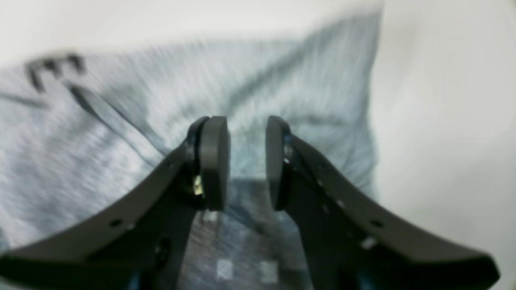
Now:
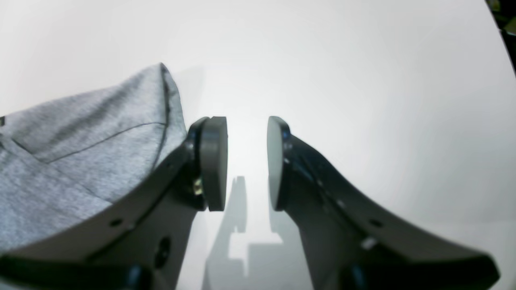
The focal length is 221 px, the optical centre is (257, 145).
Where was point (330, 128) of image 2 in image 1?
[451, 139]
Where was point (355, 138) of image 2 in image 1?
[484, 160]
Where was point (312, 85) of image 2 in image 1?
[438, 64]
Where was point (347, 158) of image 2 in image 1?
[466, 188]
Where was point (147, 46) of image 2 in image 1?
out of view
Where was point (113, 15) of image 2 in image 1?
out of view
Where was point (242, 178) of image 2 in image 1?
hidden
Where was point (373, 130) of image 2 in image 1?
[513, 151]
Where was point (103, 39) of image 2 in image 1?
out of view
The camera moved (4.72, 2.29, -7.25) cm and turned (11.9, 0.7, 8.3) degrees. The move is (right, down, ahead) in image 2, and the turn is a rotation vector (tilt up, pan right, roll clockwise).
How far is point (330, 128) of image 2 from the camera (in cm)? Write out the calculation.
Match in image 1: (451, 139)
Lens distortion: small
Corrected for the turn = (451, 139) rotated by (-11.9, -0.7, -8.3) degrees = (447, 157)
Parallax in x = 447 - 330 = 117 px
Pixels from centre = 447 - 257 = 190 px
Depth = (focal length × move right - pixels from centre × move ahead) / parallax = (221 × 4.72 - 190 × (-7.25)) / 117 = (1043.12 - (-1377.5)) / 117 = 2420.62 / 117 = 20.7 cm
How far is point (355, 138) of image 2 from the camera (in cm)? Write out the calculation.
Match in image 1: (484, 160)
Lens distortion: small
Corrected for the turn = (484, 160) rotated by (-11.9, -0.7, -8.3) degrees = (486, 173)
Parallax in x = 486 - 355 = 131 px
Pixels from centre = 486 - 257 = 229 px
Depth = (focal length × move right - pixels from centre × move ahead) / parallax = (221 × 4.72 - 229 × (-7.25)) / 131 = (1043.12 - (-1660.25)) / 131 = 2703.37 / 131 = 20.6 cm
